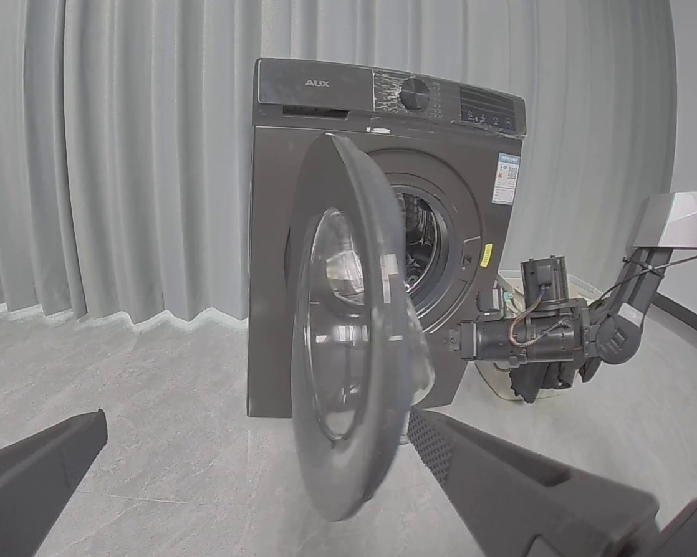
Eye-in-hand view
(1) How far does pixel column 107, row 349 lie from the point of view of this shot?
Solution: approximately 89.4 centimeters
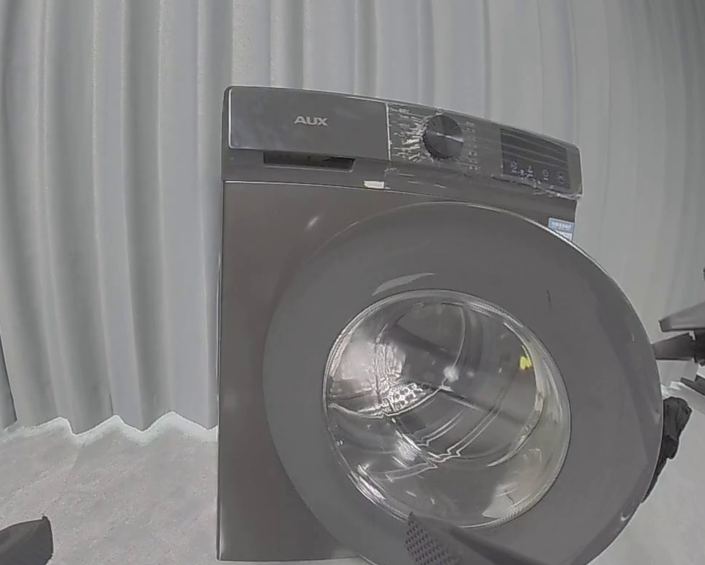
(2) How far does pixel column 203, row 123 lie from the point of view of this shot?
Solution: approximately 89.1 centimeters
